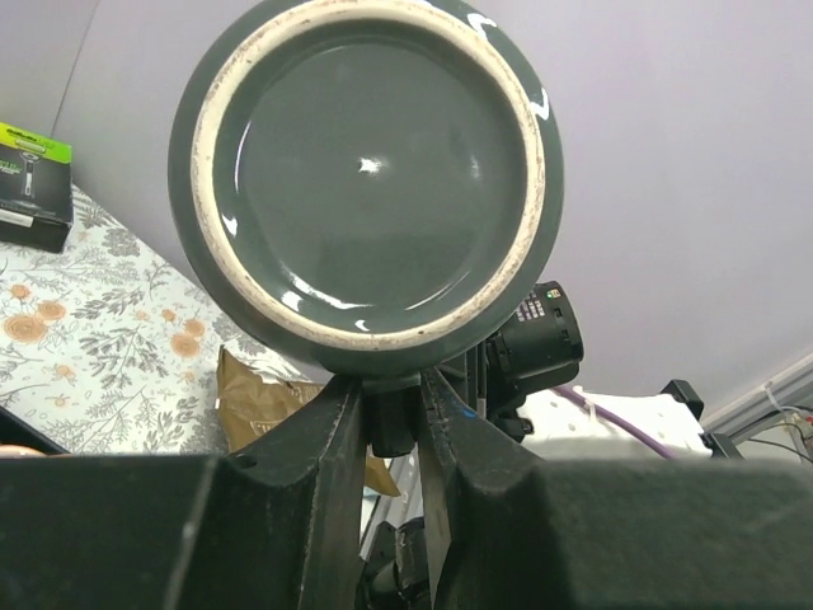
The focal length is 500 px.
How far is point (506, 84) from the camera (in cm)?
9.8
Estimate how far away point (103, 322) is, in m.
0.621
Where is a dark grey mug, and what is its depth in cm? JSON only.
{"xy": [365, 149], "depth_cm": 10.1}
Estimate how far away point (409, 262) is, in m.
0.104
